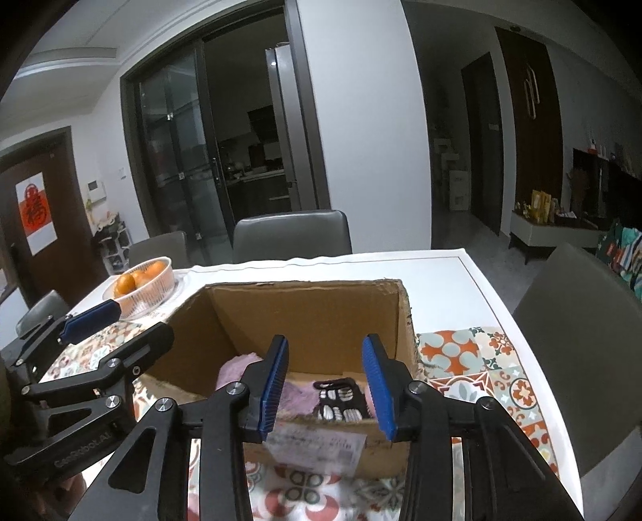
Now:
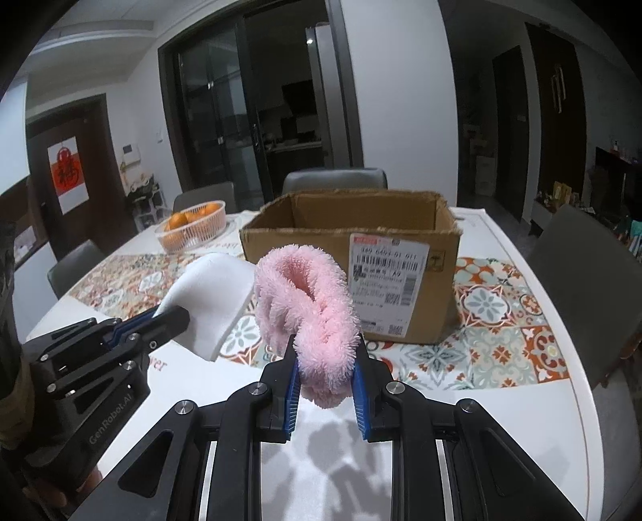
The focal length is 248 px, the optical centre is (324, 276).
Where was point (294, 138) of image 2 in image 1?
[262, 165]
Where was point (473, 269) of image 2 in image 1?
[452, 350]
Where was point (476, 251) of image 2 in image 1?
[456, 318]
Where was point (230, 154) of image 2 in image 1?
[192, 189]
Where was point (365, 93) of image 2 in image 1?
[327, 117]
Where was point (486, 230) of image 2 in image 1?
[468, 279]
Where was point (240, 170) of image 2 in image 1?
[204, 205]
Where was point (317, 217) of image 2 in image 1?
[241, 314]
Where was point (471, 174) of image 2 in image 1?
[444, 189]
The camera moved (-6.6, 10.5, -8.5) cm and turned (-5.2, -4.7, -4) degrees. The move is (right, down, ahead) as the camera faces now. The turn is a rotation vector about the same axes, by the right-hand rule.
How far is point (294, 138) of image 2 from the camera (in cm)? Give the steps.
Match in image 1: (262, 165)
Lens distortion: too large to triangulate
Depth ≈ 337.6 cm
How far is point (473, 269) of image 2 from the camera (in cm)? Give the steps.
Match in image 1: (452, 350)
Lens distortion: too large to triangulate
Depth ≈ 39.0 cm
